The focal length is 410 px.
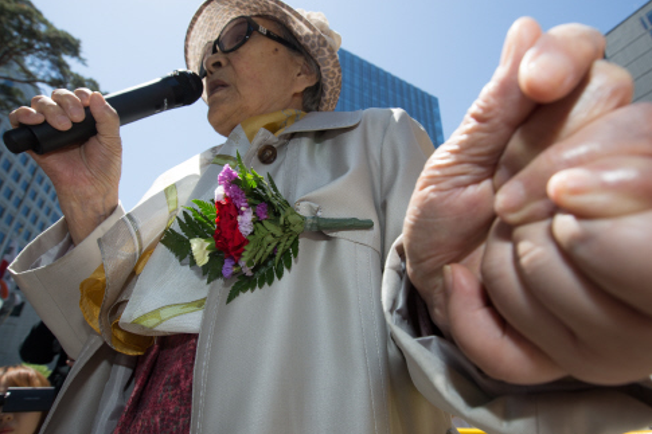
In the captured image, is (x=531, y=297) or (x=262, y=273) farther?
(x=262, y=273)

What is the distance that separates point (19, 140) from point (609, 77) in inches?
66.0

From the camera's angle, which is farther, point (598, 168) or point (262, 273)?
point (262, 273)

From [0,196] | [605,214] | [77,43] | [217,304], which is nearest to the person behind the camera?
[605,214]

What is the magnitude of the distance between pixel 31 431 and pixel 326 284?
11.1 feet

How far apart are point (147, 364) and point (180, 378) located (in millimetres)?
221

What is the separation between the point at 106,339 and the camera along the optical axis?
1367 millimetres

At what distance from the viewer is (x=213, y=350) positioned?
1.05 meters

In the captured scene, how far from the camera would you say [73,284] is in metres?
1.51

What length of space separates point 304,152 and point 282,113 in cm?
32

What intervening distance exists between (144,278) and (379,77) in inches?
1751

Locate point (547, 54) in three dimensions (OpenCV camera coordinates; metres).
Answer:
(0.26, -0.19, 0.47)

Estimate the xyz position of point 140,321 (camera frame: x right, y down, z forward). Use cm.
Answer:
(-53, 30, 120)

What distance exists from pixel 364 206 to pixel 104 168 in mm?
1122

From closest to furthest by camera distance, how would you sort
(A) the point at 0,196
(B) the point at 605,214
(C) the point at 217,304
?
1. (B) the point at 605,214
2. (C) the point at 217,304
3. (A) the point at 0,196

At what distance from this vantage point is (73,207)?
1605 mm

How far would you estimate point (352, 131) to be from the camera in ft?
4.81

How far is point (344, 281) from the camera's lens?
1079 mm

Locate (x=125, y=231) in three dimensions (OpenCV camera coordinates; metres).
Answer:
(-0.68, 0.05, 1.41)

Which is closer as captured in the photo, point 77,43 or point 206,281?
point 206,281

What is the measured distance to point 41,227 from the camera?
60554 mm

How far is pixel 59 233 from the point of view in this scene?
165 centimetres

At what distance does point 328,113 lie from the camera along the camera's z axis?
1.61 meters
